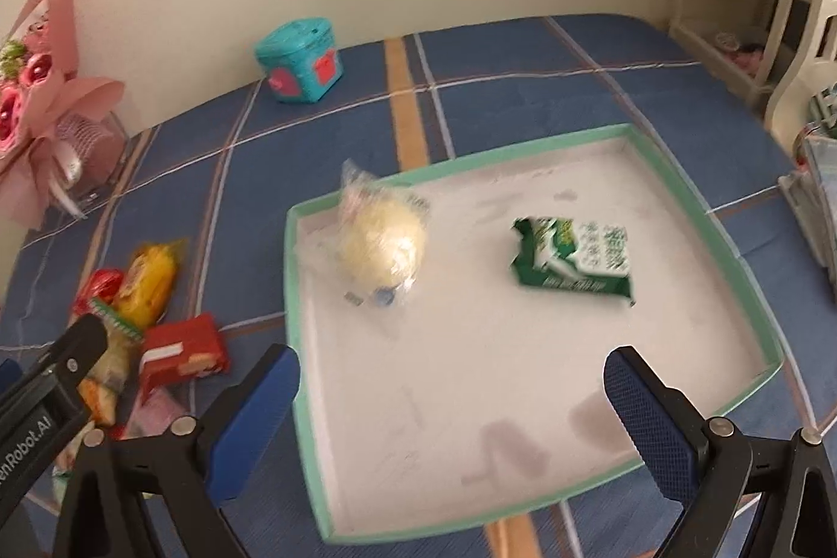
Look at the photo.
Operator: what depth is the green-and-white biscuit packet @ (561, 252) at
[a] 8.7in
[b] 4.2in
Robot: [a]
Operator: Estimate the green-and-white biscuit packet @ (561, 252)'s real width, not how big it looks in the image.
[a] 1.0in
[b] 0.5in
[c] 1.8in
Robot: [c]
